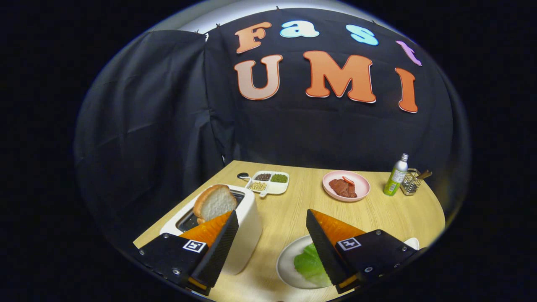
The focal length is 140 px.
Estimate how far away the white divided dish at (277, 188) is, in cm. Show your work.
Real size ≈ 16.9 cm
Edge pixels: (246, 183), (288, 183)
Size in the image = 288 − 246 = 42 px
Distance from the camera = focal length × real size ÷ size in the image = 140 × 16.9 ÷ 42 = 56.3 cm
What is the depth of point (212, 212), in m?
0.177
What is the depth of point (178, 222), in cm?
16.3
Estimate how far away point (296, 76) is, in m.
0.608
